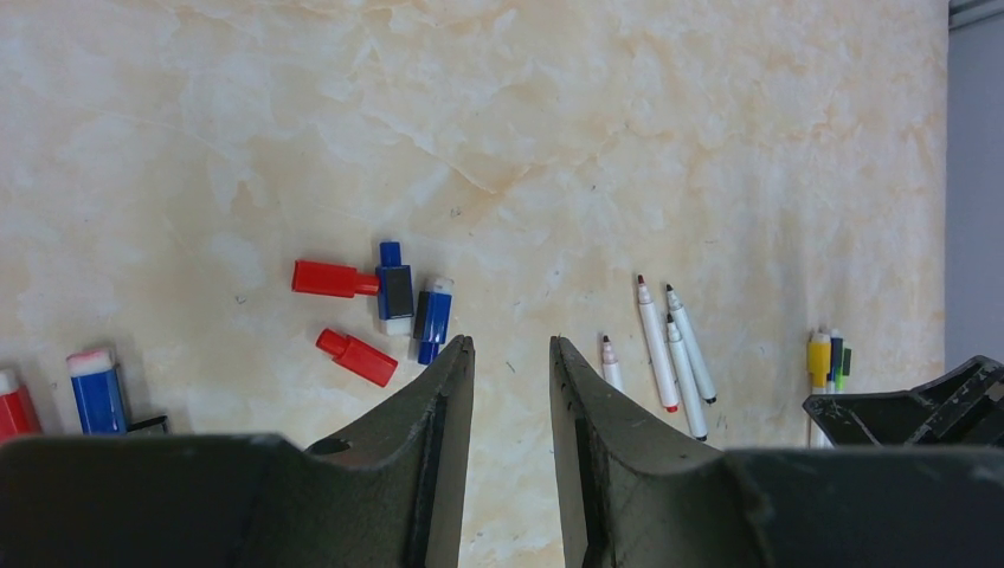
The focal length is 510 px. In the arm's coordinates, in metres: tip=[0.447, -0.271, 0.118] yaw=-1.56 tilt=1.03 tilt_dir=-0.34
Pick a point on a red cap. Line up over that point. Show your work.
Red cap: at (349, 352)
Where the gripper would land: (404, 337)
Gap right in the image ≈ -0.027 m
Gap up in the image ≈ -0.005 m
Image right, in the arm's axes = (cos(yaw), sin(yaw)) = (cos(-1.56), sin(-1.56)) = (0.011, -1.000)
Image up, in the arm's axes = (-sin(yaw), cos(yaw)) = (1.000, 0.011)
Move = gap right × image right + gap up × image up = -0.027 × (0.011, -1.000) + (-0.005) × (1.000, 0.011) = (-0.005, 0.027) m
Target = tip + move = (0.447, -0.271) + (-0.005, 0.027) = (0.442, -0.244) m
Distance to move = √((-0.005)² + 0.027²) = 0.027 m
Lined up to begin with (within 0.02 m)? 0.027 ≥ 0.02, so no
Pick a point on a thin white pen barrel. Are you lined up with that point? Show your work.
Thin white pen barrel: at (681, 361)
Where the gripper would land: (404, 337)
Gap right in the image ≈ 0.177 m
Gap up in the image ≈ -0.017 m
Image right, in the arm's axes = (cos(yaw), sin(yaw)) = (cos(-1.56), sin(-1.56)) = (0.011, -1.000)
Image up, in the arm's axes = (-sin(yaw), cos(yaw)) = (1.000, 0.011)
Move = gap right × image right + gap up × image up = 0.177 × (0.011, -1.000) + (-0.017) × (1.000, 0.011) = (-0.015, -0.177) m
Target = tip + move = (0.447, -0.271) + (-0.015, -0.177) = (0.432, -0.448) m
Distance to move = √((-0.015)² + (-0.177)²) = 0.178 m
Lined up (within 0.02 m)? 0.178 ≥ 0.02, so no
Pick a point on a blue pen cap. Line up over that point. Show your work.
Blue pen cap: at (92, 363)
Where the gripper would land: (404, 337)
Gap right in the image ≈ -0.112 m
Gap up in the image ≈ -0.007 m
Image right, in the arm's axes = (cos(yaw), sin(yaw)) = (cos(-1.56), sin(-1.56)) = (0.011, -1.000)
Image up, in the arm's axes = (-sin(yaw), cos(yaw)) = (1.000, 0.011)
Move = gap right × image right + gap up × image up = -0.112 × (0.011, -1.000) + (-0.007) × (1.000, 0.011) = (-0.008, 0.112) m
Target = tip + move = (0.447, -0.271) + (-0.008, 0.112) = (0.439, -0.159) m
Distance to move = √((-0.008)² + 0.112²) = 0.112 m
Lined up to begin with (within 0.02 m)? 0.112 ≥ 0.02, so no
